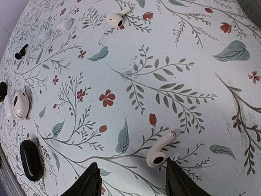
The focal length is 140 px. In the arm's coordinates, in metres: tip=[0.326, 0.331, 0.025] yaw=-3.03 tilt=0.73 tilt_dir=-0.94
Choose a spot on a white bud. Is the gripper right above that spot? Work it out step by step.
White bud: at (156, 152)
Going straight down, the gripper lands at: (141, 162)
Offset right in the image ≈ 0.014 m
Offset up in the image ≈ 0.011 m
Image right, in the arm's axes = (cos(yaw), sin(yaw)) = (cos(-3.03), sin(-3.03)) = (-0.994, -0.111)
Image up, in the arm's axes = (-sin(yaw), cos(yaw)) = (0.111, -0.994)
Move = offset right · image right + offset up · image up = 0.014 · (-0.994, -0.111) + 0.011 · (0.111, -0.994) = (-0.013, -0.012) m
Goal = tip + move = (0.326, 0.331) + (-0.013, -0.012) = (0.313, 0.319) m
Length of the move = √((-0.013)² + (-0.012)²) = 0.018 m
Lined up (within 0.02 m)? 0.018 < 0.02, so yes
